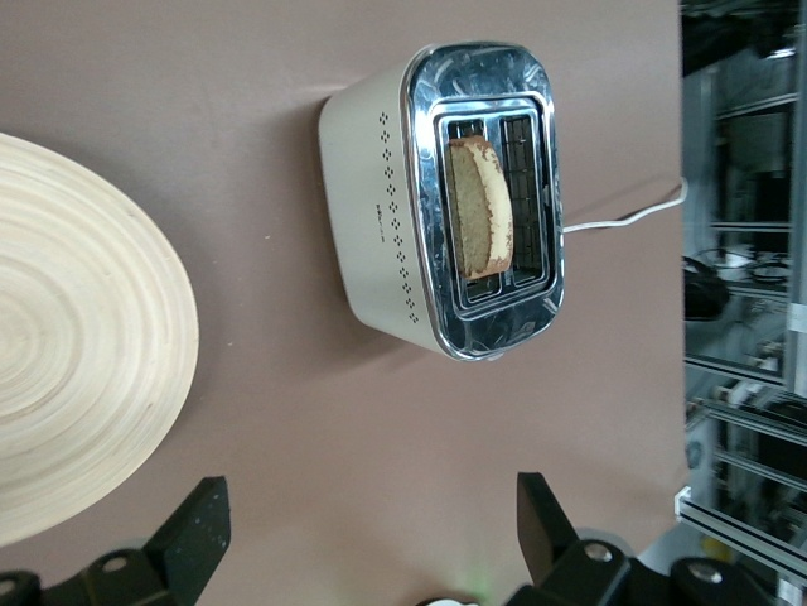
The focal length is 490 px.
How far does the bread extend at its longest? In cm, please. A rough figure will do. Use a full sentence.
The longest visible dimension of the bread is 10 centimetres.
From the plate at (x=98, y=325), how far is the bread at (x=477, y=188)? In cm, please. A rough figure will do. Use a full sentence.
Measured point to point, the plate at (x=98, y=325) and the bread at (x=477, y=188) are 31 centimetres apart.
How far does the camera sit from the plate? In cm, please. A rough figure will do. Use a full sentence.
From where the picture was taken, the plate is about 38 centimetres away.
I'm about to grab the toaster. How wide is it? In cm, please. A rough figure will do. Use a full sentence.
For the toaster, the width is 21 centimetres.
